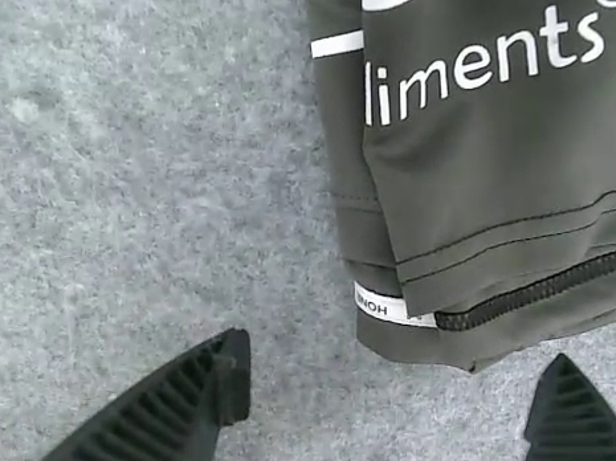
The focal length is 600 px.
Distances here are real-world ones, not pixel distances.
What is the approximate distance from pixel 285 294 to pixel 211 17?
99mm

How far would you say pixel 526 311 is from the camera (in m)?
0.202

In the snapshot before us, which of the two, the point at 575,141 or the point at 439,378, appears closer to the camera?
the point at 575,141

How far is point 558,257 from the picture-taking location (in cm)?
19.9

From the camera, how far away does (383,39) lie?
0.176 meters

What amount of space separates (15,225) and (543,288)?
183 mm

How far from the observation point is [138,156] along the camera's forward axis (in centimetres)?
20.4

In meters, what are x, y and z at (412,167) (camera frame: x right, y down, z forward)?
(0.033, -0.020, 0.189)

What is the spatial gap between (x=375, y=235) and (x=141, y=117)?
0.289 feet

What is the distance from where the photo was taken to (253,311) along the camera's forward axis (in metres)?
0.222

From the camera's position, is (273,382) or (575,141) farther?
(273,382)

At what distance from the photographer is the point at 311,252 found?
0.713 feet

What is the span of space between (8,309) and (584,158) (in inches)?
8.08

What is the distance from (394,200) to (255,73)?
0.062 m

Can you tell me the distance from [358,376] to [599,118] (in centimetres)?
12.4

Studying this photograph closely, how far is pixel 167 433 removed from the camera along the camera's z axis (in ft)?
0.318

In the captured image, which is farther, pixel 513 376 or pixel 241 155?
pixel 513 376

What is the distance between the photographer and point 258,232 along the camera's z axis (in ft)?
0.702

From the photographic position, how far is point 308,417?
0.236 metres

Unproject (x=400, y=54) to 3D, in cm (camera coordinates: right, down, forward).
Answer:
(2.7, -5.1, 17.6)

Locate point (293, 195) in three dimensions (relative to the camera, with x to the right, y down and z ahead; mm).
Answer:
(-5, -12, 211)
